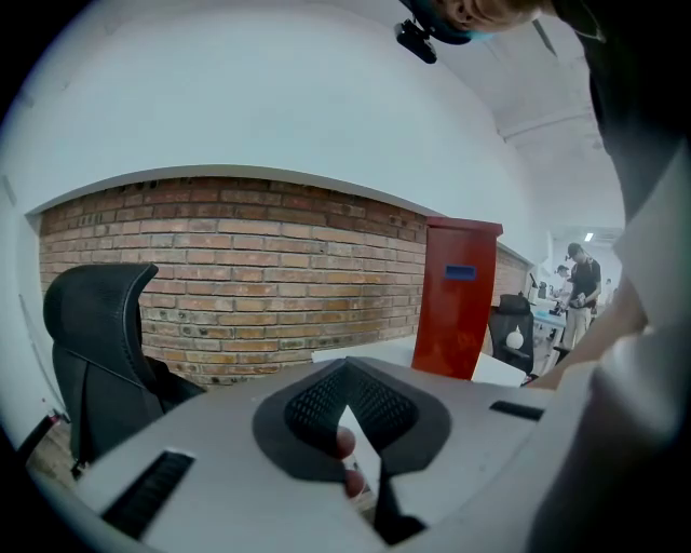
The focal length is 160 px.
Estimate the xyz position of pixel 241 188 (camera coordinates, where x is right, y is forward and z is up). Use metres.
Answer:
(-0.381, 0.501, 0.327)

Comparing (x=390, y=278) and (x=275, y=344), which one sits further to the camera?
(x=390, y=278)

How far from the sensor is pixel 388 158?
0.55 m

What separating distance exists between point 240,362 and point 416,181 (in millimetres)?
1067

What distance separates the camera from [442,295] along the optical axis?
386 millimetres

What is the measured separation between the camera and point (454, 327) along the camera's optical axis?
0.37 metres

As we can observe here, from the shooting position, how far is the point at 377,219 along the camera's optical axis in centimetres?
72.7

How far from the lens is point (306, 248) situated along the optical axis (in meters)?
0.62

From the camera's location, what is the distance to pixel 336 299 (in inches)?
27.23

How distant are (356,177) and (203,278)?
65.8 centimetres

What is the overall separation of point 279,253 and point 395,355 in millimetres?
653

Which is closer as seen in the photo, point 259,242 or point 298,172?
point 298,172

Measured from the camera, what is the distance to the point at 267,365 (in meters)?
0.60

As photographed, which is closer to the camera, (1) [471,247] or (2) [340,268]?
(1) [471,247]

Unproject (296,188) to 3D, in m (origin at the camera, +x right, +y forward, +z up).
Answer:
(-0.188, 0.578, 0.345)

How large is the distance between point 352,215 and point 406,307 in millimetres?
556

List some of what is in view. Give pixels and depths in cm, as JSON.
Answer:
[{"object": "box", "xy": [457, 294], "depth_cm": 36.3}]

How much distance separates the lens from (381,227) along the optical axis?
2.428 ft
